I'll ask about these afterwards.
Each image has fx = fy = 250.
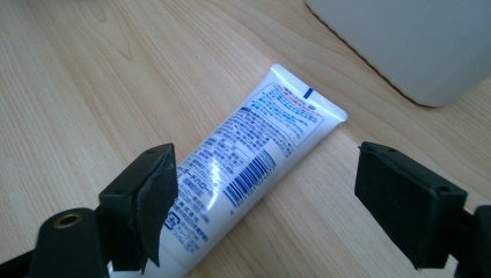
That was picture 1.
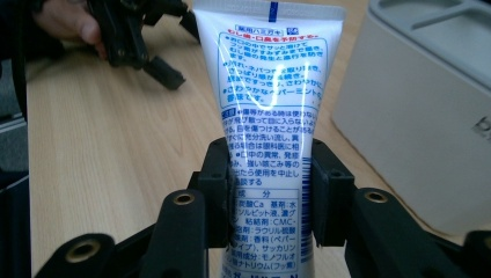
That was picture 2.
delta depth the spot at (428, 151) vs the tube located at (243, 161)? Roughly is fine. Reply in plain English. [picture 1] My estimate is 37 mm.
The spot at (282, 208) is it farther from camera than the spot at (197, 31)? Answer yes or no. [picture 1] no
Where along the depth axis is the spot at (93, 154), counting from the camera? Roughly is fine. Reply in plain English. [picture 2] About 233 mm.
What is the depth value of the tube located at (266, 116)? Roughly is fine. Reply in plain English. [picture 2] Around 82 mm.
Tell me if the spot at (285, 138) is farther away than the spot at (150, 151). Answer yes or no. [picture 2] no
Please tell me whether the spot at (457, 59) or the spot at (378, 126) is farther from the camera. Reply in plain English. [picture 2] Probably the spot at (378, 126).
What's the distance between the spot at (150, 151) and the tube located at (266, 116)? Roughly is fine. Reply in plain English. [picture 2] It's about 181 mm.
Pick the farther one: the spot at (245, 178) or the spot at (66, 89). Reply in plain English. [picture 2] The more distant is the spot at (66, 89).
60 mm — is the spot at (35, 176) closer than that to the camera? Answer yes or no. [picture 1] no
